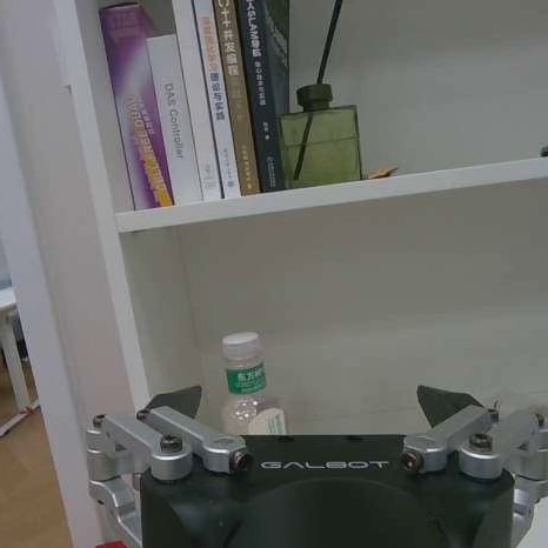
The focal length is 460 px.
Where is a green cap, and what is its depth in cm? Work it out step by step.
Location: (314, 97)
Edge pixels: (297, 99), (332, 94)
Size in the image = √((332 - 297)² + (99 - 94)²) = 35 px
Actual size ≈ 4.0 cm
Distance from the camera = focal length × actual size / size in the image = 460 × 4.0 / 35 = 52.6 cm
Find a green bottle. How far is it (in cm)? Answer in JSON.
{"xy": [329, 158], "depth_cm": 53.0}
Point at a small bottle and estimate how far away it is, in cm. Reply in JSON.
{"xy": [249, 412], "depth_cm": 47.7}
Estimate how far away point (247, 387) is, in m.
0.479
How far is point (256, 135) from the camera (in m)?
0.467
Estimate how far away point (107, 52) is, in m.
0.459
